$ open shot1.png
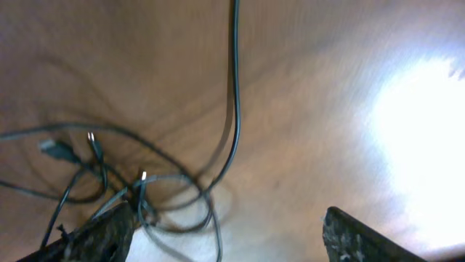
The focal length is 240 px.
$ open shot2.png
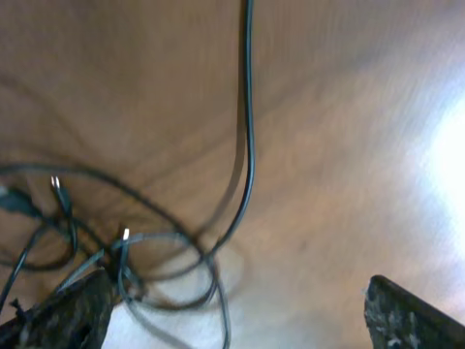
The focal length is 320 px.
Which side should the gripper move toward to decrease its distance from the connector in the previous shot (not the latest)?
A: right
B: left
B
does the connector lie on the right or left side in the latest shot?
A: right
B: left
B
